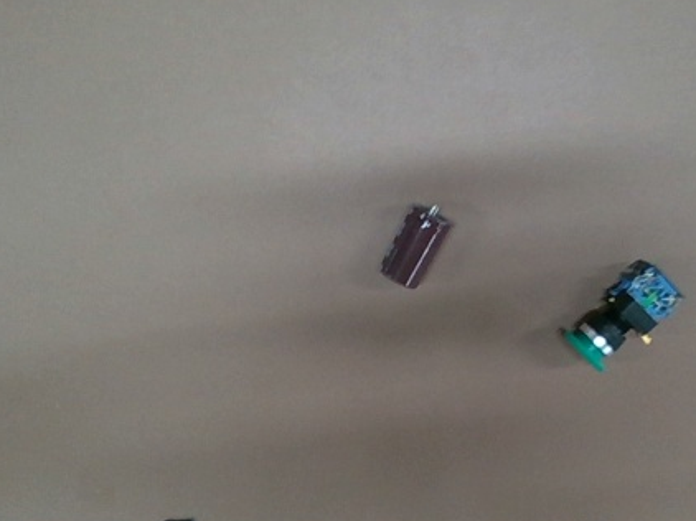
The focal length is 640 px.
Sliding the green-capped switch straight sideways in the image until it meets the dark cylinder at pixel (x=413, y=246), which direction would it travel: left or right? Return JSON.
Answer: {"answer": "left"}
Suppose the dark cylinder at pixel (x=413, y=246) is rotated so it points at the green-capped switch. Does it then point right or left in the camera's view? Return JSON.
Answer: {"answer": "right"}
